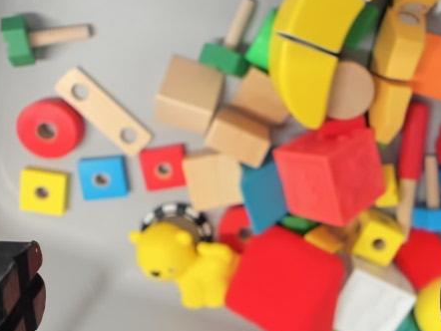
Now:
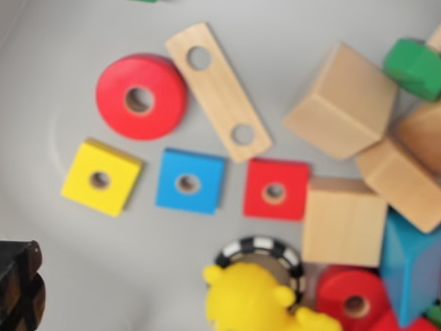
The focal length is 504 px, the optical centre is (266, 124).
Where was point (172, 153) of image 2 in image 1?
[83, 161]
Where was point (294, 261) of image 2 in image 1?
[194, 214]
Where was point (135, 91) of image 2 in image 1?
[43, 125]
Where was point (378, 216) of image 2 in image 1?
[234, 166]
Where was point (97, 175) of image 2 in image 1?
[39, 190]
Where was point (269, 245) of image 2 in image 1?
[174, 208]
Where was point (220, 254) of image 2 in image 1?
[143, 223]
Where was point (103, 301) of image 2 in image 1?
[67, 275]
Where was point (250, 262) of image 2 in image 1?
[161, 222]
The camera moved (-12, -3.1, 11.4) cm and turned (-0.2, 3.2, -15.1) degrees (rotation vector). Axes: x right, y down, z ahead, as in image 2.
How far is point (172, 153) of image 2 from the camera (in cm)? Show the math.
Same point in image 1: (83, 161)
Lens distortion: small
With the camera's turn undone = (83, 161) rotated by (0.2, -3.2, 15.1) degrees = (48, 106)
Parallax in x = 48 - 172 = -124 px
Pixels from centre = 48 - 266 = -218 px
Depth = (focal length * move right - pixels from centre * move ahead) / parallax = (504 * (-12) - (-218) * 11.4) / (-124) = (-6048 - (-2485.2)) / (-124) = -3562.8 / (-124) = 28.7 cm
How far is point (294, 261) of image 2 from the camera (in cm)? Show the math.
Same point in image 1: (194, 214)
Lens distortion: small
With the camera's turn undone = (194, 214) rotated by (0.2, -3.2, 15.1) degrees = (144, 187)
Parallax in x = 144 - 294 = -150 px
Pixels from centre = 144 - 266 = -122 px
Depth = (focal length * move right - pixels from centre * move ahead) / parallax = (504 * (-12) - (-122) * 11.4) / (-150) = (-6048 - (-1390.8)) / (-150) = -4657.2 / (-150) = 31.0 cm
